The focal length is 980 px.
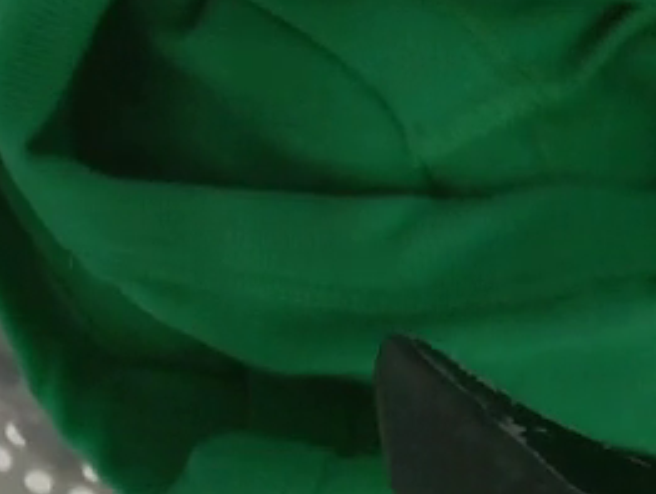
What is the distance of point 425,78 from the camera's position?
182 mm

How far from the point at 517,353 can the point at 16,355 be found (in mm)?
105

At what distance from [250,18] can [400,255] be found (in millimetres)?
53

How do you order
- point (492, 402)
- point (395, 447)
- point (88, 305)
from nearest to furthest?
point (492, 402) → point (395, 447) → point (88, 305)

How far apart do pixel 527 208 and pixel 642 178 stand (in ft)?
0.071

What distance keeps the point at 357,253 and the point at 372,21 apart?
0.043 metres

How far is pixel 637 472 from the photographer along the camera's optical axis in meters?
0.100

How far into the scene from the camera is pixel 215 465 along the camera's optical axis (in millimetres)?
189

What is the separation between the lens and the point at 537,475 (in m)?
0.097

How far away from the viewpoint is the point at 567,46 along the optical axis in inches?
7.05

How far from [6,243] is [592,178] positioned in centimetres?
11.8

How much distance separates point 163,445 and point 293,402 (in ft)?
0.097

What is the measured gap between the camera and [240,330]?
0.642 feet

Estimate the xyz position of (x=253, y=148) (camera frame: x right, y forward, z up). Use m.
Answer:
(-0.015, 0.193, 0.019)

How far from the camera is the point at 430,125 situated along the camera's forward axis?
184 millimetres

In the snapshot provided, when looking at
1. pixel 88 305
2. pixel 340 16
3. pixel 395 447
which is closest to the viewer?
pixel 395 447

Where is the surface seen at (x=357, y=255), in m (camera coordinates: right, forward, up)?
(0.005, 0.184, -0.002)

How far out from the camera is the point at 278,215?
0.601 feet

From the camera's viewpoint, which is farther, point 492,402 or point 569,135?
point 569,135

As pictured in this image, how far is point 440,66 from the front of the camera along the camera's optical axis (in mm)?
181

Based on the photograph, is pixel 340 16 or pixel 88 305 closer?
pixel 340 16

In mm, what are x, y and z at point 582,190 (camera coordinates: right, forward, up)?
(44, 184, 10)
